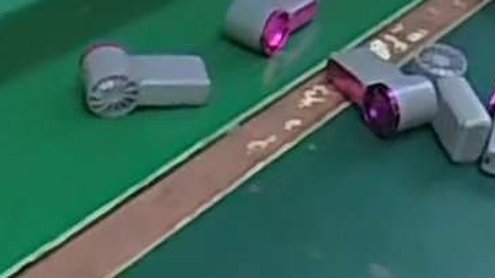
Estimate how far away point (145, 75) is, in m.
0.713
